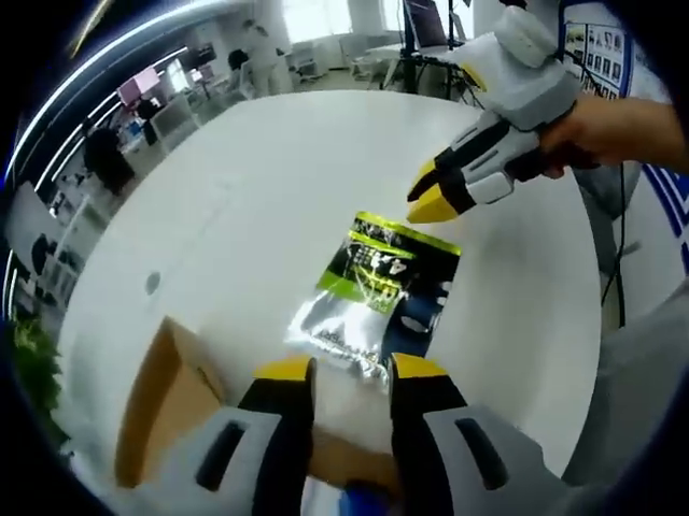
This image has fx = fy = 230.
Looking at this photo, what's the depth of the shiny green-and-black packet at pixel (382, 290), in inches? Number only.
Answer: 8.2
does pixel (483, 214) sit further than 5 in away from the lens
Answer: Yes
Checking: how far is pixel (340, 143) from my camera right now, in inches? Number only.
Answer: 14.3
Distance from camera to the white table at pixel (248, 194): does it exceed 20 in?
Answer: No
For this photo, is pixel (263, 174) or pixel (183, 397) closer to the camera?
Answer: pixel (183, 397)
Check whether the distance from the camera to pixel (242, 219) exceeds 20 in.
Answer: No
